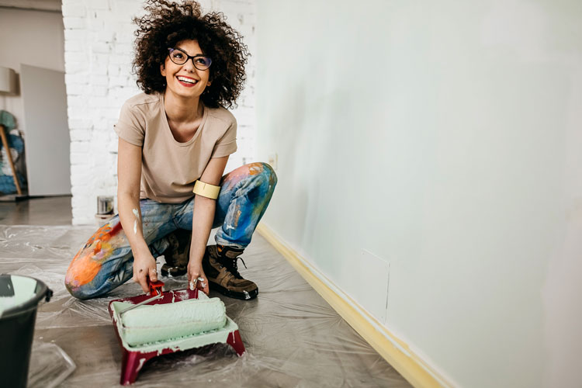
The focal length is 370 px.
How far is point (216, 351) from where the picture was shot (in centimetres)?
93

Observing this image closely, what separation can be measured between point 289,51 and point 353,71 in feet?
2.33

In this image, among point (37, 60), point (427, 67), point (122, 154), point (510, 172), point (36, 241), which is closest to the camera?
point (510, 172)

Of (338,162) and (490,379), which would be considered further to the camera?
(338,162)

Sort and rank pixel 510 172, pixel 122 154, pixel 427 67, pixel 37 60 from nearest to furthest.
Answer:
pixel 510 172 < pixel 427 67 < pixel 122 154 < pixel 37 60

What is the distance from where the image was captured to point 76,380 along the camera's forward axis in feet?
2.63

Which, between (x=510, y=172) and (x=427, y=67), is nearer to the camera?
(x=510, y=172)

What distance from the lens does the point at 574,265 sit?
1.77 ft

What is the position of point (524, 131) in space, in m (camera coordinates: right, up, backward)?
(0.38, 0.10, -0.61)

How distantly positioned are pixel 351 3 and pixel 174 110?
0.65 m

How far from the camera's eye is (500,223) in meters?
0.65

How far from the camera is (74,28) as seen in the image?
6.99 ft

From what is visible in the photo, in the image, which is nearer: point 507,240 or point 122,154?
point 507,240

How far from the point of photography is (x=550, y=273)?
0.57 metres

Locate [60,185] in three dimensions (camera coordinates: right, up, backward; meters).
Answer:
(-2.24, 0.09, -3.64)

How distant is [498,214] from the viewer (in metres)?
0.66

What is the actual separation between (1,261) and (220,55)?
1.27 meters

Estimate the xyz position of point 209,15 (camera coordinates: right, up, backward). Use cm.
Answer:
(-27, 59, -124)

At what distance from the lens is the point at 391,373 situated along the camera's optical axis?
0.87 metres

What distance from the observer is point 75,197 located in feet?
7.44

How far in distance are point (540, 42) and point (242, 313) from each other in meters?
0.99

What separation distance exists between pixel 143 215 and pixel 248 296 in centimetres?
45

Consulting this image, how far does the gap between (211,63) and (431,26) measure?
678 millimetres
